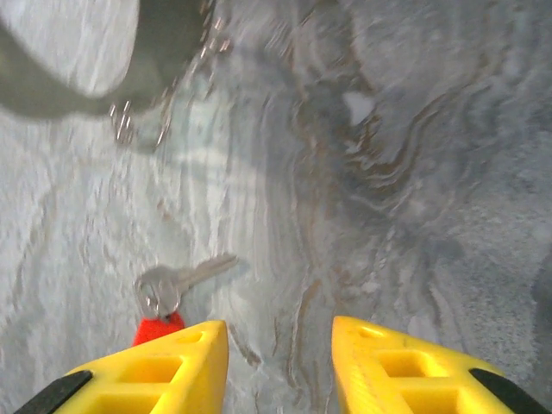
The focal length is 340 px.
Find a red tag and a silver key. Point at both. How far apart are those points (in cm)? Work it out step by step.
Red tag: at (152, 328), depth: about 16.3 cm
Silver key: at (159, 288), depth: about 17.0 cm
Offset across the image: about 1.8 cm
Depth offset = 17.0 - 16.3 = 0.7 cm
Distance = sqrt(offset across the image^2 + depth offset^2) = sqrt(1.8^2 + 0.7^2) = 1.9 cm
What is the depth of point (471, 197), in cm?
19.2
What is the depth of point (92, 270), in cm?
17.1
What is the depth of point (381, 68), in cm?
20.8
